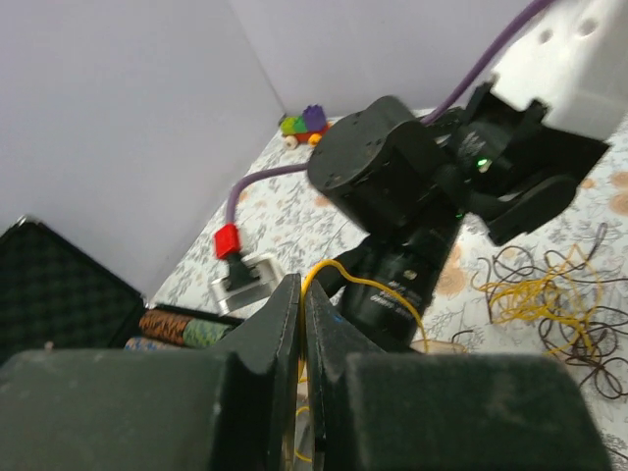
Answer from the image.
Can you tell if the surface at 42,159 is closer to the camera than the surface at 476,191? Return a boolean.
False
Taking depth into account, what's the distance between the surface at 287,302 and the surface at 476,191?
17.1 cm.
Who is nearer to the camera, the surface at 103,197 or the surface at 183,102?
The surface at 103,197.
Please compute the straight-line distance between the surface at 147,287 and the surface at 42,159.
25.7 cm.
